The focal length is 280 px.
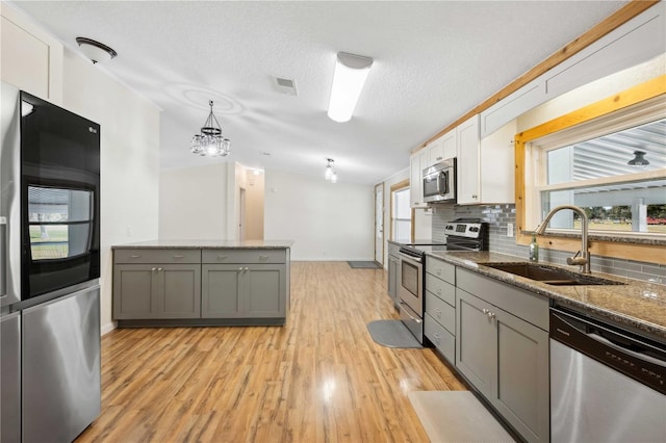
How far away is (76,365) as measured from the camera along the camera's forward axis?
1426mm

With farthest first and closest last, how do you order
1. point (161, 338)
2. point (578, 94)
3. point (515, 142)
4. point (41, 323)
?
1. point (161, 338)
2. point (515, 142)
3. point (578, 94)
4. point (41, 323)

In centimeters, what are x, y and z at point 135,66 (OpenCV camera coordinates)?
(-184, -145, 263)

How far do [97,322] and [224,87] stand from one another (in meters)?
2.35

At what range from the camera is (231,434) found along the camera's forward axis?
154 centimetres

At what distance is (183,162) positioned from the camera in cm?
646

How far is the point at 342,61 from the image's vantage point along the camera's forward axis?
1.95 meters

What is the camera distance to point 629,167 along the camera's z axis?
1594 millimetres

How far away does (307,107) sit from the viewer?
3070 mm

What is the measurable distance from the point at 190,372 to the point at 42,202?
1.55 meters

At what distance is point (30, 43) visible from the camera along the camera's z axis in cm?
153

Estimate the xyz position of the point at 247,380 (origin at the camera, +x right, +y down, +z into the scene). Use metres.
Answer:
(-0.63, 1.16, 2.06)

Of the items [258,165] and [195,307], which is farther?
[258,165]

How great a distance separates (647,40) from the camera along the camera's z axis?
1.24 m

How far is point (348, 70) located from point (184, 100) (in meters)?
2.37

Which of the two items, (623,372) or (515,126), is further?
(515,126)

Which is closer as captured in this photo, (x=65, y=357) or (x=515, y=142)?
(x=65, y=357)

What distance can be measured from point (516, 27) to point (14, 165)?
2.47 metres

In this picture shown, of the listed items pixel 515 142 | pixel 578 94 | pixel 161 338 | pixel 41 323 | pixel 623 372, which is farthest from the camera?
pixel 161 338

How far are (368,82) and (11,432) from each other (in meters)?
2.83

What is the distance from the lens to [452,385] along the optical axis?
202 cm

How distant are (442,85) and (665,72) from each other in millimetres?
1221

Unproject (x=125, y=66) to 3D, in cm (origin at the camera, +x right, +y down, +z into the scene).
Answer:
(-195, -146, 265)
